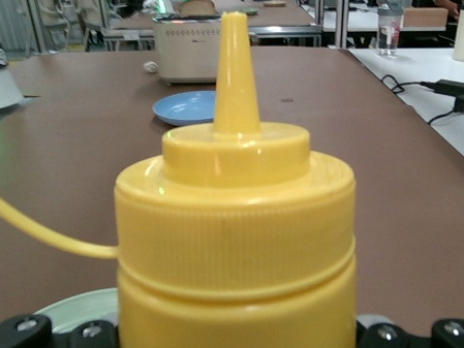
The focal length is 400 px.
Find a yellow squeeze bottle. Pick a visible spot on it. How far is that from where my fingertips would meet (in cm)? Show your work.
Where the fingertips would meet: at (255, 290), depth ≈ 16.4 cm
Yellow squeeze bottle: at (236, 235), depth ≈ 7.5 cm
Forward = object depth - fingertip depth = 7.5 - 16.4 = -8.9 cm
Right of the fingertips ≈ 0.2 cm
Down from the fingertips ≈ -4.3 cm
Distance = sqrt(forward^2 + right^2 + down^2) = sqrt((-8.9)^2 + 0.2^2 + (-4.3)^2) = 9.9 cm
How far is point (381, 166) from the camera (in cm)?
66.7
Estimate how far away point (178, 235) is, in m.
0.076
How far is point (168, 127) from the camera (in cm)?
82.5
